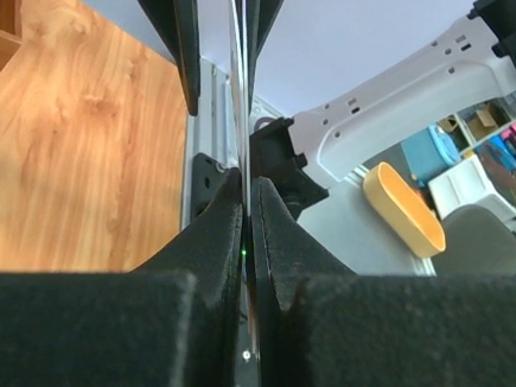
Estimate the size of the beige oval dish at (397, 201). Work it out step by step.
True span ≈ 19.5 cm
Edge pixels: (370, 170), (442, 251)
Span in pixels = √((442 - 370)² + (251 - 170)²) = 108 px
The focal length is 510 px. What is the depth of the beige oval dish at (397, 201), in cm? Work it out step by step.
Distance from the camera = focal length × true span / span in pixels = 510 × 19.5 / 108 = 92.1 cm
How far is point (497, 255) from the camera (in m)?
1.57
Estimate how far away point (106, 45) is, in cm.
62.4
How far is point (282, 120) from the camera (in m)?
0.51
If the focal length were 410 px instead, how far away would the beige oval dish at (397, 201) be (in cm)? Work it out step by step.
Distance from the camera = focal length × true span / span in pixels = 410 × 19.5 / 108 = 74.0 cm
